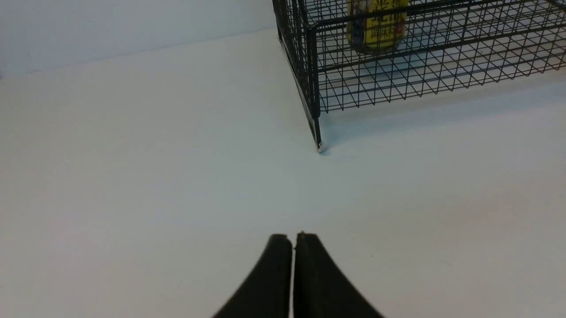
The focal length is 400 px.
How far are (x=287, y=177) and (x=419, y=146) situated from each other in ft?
0.383

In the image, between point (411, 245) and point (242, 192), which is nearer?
point (411, 245)

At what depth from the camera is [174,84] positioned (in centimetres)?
46.3

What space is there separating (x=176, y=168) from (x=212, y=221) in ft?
0.247

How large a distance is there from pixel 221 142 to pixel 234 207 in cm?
8.5

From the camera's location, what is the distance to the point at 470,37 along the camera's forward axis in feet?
1.510

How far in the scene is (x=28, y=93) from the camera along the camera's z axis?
1.582 ft

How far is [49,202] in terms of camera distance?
33.7 cm

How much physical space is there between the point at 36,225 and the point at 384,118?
12.24 inches

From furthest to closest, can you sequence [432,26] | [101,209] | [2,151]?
[432,26] → [2,151] → [101,209]

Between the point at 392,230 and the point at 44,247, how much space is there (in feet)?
0.842

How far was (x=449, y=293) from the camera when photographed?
243 millimetres

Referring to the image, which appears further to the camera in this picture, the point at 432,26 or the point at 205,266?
the point at 432,26

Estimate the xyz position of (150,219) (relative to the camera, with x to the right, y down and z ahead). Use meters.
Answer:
(-0.105, 0.043, 0.312)

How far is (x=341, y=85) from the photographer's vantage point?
42.3 centimetres

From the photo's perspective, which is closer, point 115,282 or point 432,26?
point 115,282

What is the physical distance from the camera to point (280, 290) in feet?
0.274

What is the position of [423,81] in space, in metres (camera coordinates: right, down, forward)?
(0.136, -0.081, 0.393)

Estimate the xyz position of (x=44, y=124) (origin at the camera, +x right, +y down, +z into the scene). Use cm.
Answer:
(-25.6, -4.3, 42.8)

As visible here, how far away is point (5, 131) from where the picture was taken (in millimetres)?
425

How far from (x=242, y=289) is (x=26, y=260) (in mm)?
281

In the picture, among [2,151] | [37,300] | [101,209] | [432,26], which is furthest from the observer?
[432,26]

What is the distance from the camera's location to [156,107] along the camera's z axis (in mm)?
430
